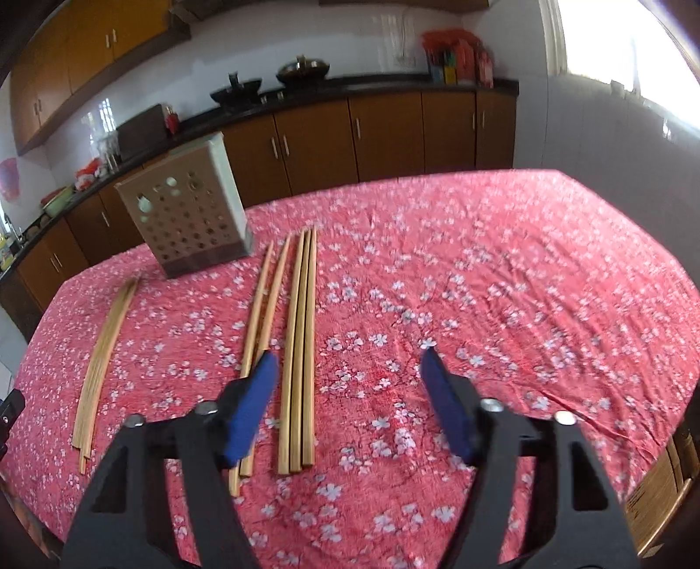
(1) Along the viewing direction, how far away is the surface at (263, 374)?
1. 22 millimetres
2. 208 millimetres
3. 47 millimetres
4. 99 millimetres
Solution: 4.
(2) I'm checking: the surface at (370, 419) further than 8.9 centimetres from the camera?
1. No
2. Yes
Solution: 2.
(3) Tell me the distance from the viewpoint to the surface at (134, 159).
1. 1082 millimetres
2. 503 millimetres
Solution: 1.
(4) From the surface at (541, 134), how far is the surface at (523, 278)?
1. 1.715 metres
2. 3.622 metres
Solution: 1.
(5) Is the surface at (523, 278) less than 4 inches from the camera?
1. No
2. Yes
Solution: 1.
